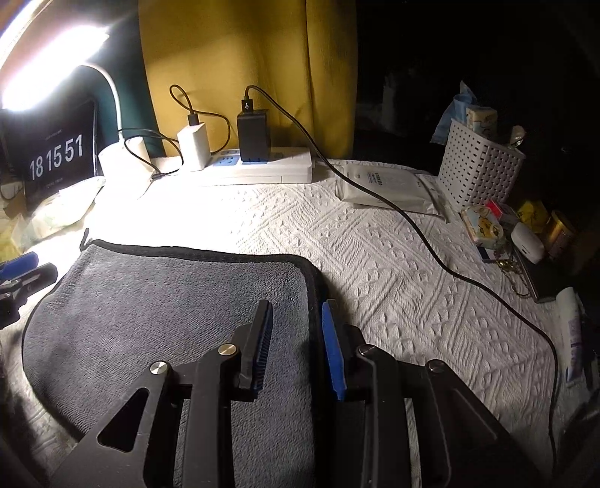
Operator: What's the depth to the spot at (342, 309)?
Robot: 172 mm
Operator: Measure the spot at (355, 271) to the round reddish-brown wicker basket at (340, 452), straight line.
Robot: not in the image
Operator: Give me the depth of the spot at (393, 133).
Robot: 316 mm
Operator: Find a white basket and give the pixel.
Robot: (479, 169)
